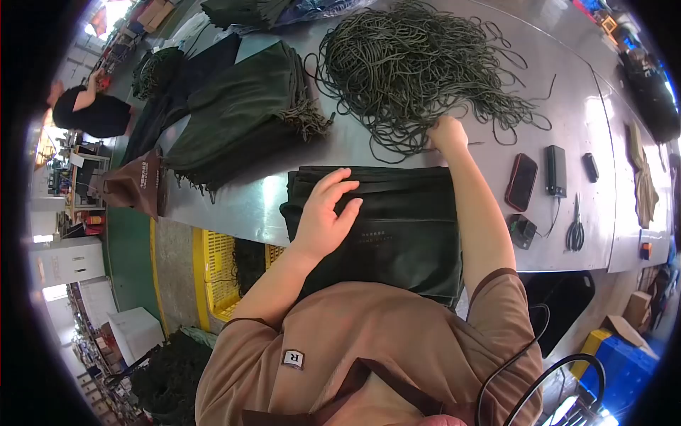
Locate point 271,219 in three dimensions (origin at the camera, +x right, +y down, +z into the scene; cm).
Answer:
(-23.0, 2.1, 53.6)

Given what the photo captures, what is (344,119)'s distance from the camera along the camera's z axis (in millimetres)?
510

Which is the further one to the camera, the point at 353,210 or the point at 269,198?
the point at 269,198

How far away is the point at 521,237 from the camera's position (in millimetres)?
442

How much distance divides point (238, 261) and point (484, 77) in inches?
57.08

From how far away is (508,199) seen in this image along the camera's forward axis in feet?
1.540

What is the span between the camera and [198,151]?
0.377 meters

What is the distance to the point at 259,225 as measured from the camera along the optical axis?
531mm

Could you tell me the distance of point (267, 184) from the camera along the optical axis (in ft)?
1.786

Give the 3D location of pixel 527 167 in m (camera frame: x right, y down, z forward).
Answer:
(0.460, -0.121, 0.457)

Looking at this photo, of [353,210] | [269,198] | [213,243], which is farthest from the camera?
[213,243]

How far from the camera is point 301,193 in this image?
0.418m

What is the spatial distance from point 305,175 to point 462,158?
299mm

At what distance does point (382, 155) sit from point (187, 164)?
0.475 m

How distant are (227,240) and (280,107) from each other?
1.000 meters

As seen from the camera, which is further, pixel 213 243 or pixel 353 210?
pixel 213 243

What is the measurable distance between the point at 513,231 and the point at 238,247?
1298 millimetres

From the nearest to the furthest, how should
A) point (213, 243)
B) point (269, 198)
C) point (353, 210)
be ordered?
point (353, 210)
point (269, 198)
point (213, 243)

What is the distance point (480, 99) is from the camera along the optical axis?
1.539ft

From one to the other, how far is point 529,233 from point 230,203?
2.674 ft

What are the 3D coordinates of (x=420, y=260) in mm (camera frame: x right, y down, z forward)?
(133, 107, 455)

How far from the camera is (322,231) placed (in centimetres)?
32.0
